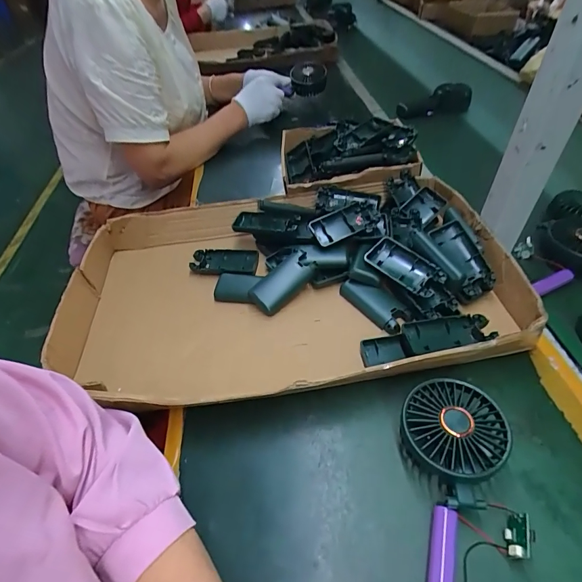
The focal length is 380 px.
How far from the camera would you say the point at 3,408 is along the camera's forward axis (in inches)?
9.31

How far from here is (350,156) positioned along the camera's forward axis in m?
0.56

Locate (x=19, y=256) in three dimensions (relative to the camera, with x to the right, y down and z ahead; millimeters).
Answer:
(-1113, -143, 1555)

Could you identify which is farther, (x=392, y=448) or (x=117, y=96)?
(x=117, y=96)

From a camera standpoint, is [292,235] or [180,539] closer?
[180,539]

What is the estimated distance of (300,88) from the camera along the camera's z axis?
893 mm

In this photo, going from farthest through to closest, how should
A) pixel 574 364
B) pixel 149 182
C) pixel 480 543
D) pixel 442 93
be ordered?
pixel 442 93 > pixel 149 182 > pixel 574 364 > pixel 480 543

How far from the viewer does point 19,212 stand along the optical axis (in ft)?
5.65

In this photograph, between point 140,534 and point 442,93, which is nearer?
point 140,534

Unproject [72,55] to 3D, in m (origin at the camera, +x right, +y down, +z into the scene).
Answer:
(-0.362, -0.389, 0.626)

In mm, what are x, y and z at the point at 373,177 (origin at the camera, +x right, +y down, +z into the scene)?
(124, -170, 569)

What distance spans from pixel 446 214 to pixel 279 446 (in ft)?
1.26

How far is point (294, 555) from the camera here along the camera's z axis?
1.004 ft

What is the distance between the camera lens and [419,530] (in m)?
0.31

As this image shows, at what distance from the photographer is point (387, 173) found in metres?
0.57

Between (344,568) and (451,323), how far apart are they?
255mm

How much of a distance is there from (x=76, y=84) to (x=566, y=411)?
0.86m

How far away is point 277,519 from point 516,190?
1.401 feet

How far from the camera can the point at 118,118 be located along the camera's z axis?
2.114 ft

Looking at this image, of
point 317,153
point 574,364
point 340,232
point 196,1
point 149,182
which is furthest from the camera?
point 196,1

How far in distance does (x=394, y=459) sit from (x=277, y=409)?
12.2 cm

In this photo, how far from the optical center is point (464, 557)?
0.970ft

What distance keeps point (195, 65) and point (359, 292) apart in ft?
2.22
